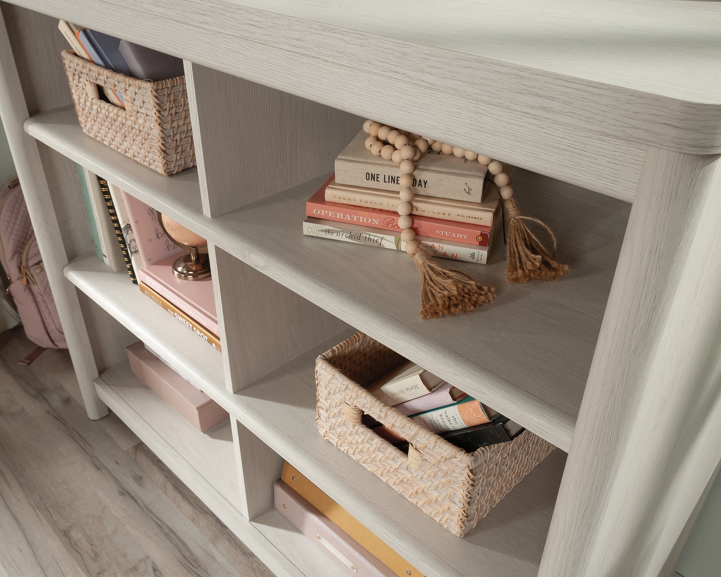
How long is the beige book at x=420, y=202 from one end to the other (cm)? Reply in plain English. Looks like 20.4 cm.
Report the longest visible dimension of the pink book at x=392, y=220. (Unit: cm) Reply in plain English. Best guess, 22.4 cm.
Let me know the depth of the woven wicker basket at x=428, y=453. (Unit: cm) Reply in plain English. It's about 109.7 cm away.
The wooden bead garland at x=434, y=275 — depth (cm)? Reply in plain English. Maybe 101.2 cm.
